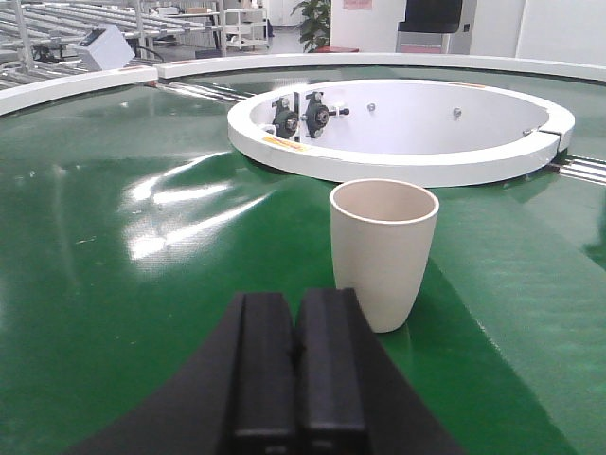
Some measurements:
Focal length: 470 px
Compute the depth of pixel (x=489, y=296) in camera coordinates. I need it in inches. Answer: 15.6 inches
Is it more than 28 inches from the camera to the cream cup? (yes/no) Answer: no
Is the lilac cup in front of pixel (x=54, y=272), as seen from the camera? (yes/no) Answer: not in frame
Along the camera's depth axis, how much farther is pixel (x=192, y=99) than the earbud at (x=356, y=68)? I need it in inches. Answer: not visible
